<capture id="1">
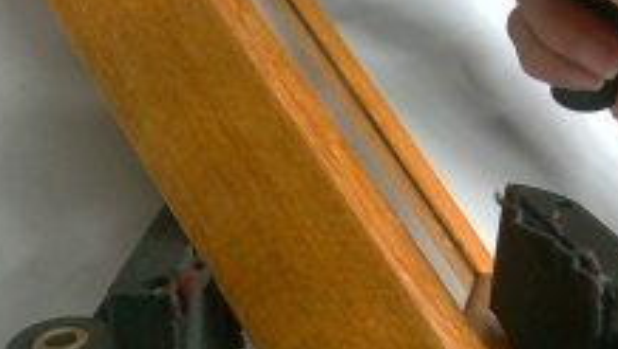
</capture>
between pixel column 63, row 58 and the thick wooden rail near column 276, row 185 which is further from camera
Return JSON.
{"result": "pixel column 63, row 58"}
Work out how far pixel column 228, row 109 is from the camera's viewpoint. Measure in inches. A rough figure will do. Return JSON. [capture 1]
{"result_in": 3}
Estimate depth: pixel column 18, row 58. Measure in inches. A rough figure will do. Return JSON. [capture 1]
{"result_in": 6}
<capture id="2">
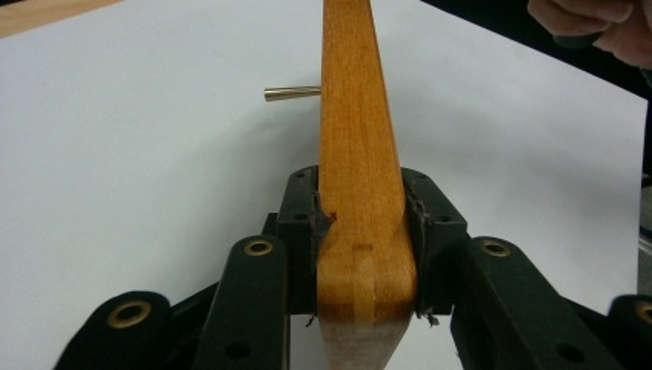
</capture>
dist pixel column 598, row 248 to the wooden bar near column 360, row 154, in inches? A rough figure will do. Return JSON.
{"result_in": 10}
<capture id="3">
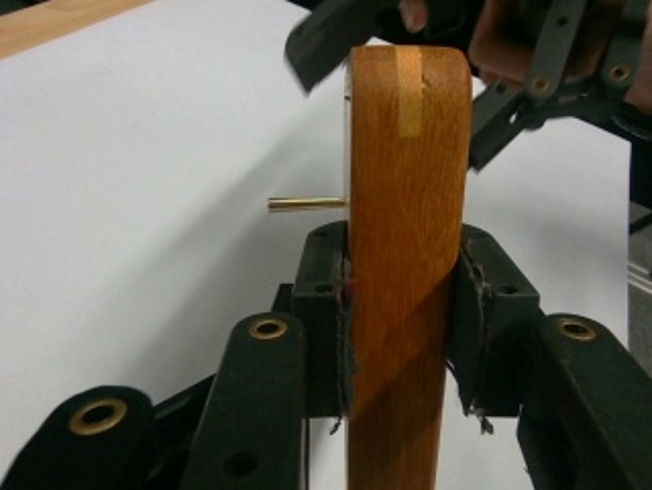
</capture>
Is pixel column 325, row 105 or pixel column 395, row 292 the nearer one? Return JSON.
{"result": "pixel column 395, row 292"}
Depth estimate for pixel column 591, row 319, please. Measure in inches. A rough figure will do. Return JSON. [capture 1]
{"result_in": 3}
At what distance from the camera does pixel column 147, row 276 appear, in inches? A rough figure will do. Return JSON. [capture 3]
{"result_in": 10}
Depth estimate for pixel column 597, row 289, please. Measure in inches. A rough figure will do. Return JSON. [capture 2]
{"result_in": 9}
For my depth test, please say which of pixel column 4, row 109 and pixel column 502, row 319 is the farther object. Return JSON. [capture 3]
{"result": "pixel column 4, row 109"}
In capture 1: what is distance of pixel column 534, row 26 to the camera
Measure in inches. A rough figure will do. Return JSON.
{"result_in": 8}
